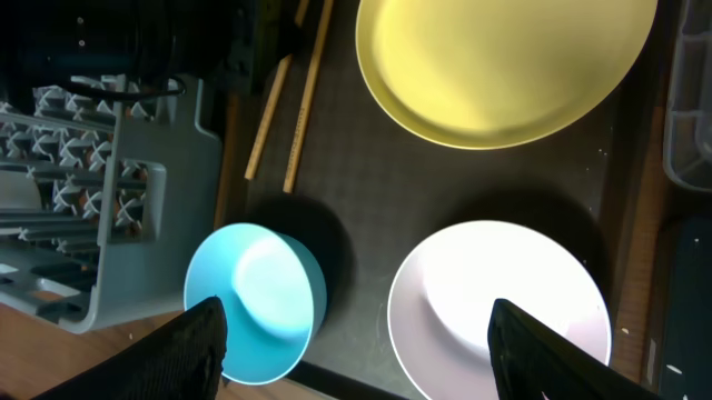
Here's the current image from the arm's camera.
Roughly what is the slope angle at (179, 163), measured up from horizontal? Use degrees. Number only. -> 86
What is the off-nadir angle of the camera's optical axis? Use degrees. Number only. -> 21
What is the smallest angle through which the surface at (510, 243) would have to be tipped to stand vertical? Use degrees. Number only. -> 31
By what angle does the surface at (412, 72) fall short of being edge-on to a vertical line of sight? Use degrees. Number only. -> 88
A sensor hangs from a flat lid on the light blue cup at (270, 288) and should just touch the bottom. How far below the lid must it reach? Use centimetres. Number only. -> 4
